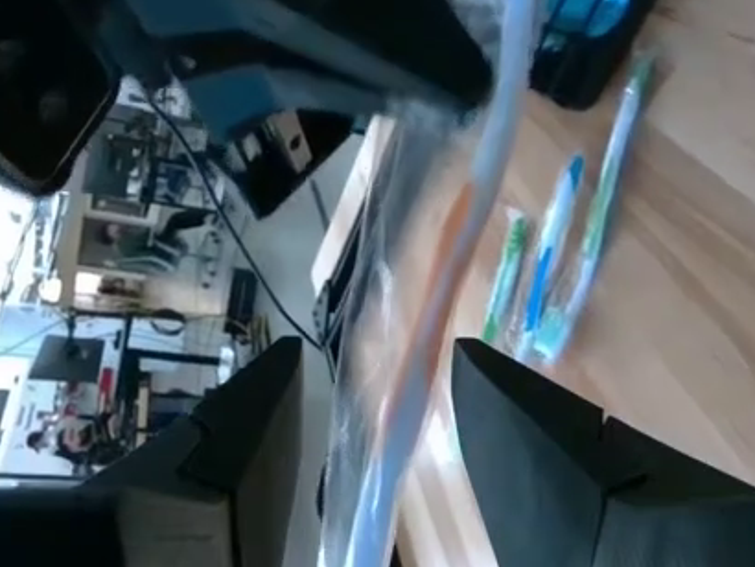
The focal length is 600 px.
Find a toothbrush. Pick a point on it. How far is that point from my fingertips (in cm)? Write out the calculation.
Where the fingertips would meet: at (394, 368), depth ≈ 11.0 cm
Toothbrush: at (553, 332), depth ≈ 36.8 cm
Forward = object depth - fingertip depth = 36.8 - 11.0 = 25.8 cm
Right of the fingertips ≈ 12.2 cm
Down from the fingertips ≈ 2.3 cm
Total distance = sqrt(forward^2 + right^2 + down^2) = sqrt(25.8^2 + 12.2^2 + 2.3^2) = 28.6 cm
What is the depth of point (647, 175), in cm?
33.7
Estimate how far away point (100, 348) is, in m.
4.04
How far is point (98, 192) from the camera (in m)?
4.52
